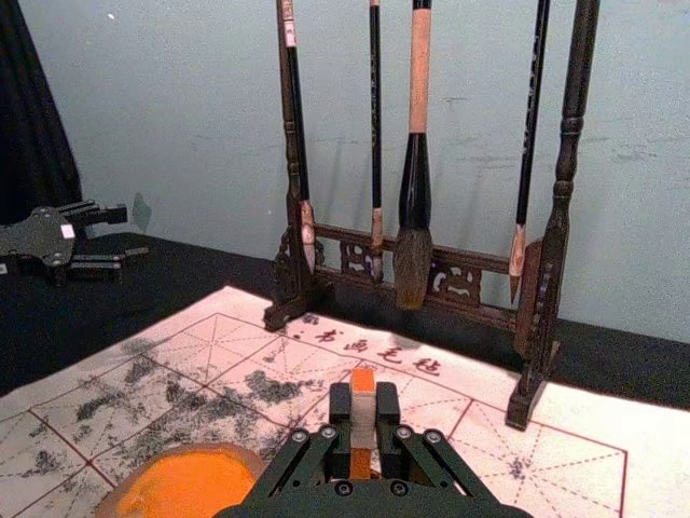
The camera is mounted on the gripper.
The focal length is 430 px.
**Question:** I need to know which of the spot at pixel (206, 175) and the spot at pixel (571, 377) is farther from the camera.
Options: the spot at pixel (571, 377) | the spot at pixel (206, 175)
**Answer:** the spot at pixel (206, 175)

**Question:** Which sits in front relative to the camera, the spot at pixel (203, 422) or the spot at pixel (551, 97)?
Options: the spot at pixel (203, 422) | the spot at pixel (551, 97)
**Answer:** the spot at pixel (203, 422)

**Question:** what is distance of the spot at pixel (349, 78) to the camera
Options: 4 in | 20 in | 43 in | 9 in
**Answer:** 20 in

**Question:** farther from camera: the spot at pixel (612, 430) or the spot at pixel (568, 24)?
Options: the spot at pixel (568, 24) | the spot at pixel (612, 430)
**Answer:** the spot at pixel (568, 24)

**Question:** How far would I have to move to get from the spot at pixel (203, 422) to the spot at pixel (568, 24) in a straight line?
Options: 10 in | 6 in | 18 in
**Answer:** 18 in

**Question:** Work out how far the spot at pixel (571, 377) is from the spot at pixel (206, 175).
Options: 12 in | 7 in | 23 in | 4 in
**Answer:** 23 in

